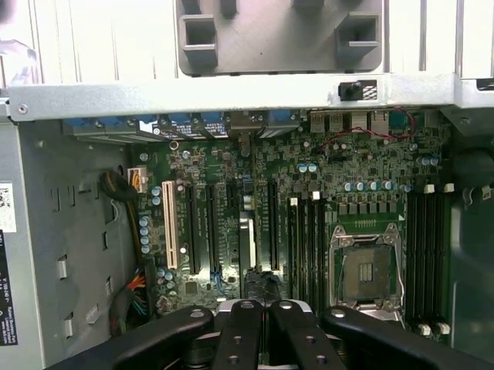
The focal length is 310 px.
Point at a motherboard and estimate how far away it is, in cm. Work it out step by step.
Location: (328, 208)
Edges: (140, 223), (446, 223)
Apparent span = 446 - 140 = 306 px
Physical span ≈ 31.2 cm
Distance from the camera = focal length × physical span / apparent span = 310 × 31.2 / 306 = 31.6 cm
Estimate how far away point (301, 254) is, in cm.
31.2
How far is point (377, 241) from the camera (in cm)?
31.4
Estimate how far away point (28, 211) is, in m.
0.161
